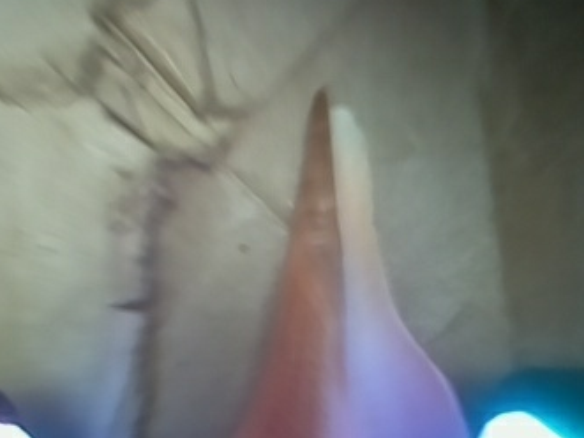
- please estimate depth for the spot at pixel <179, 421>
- 7.7 centimeters
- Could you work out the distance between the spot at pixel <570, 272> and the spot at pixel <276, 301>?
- 4.3 centimeters
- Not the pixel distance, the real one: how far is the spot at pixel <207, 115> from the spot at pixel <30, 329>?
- 3.8 centimeters
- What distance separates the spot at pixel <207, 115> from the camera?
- 8.2 centimeters
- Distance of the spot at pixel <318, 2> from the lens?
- 8.6 centimeters
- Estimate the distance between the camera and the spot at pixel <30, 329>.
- 7.5 centimeters
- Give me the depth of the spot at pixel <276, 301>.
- 7.9 centimeters
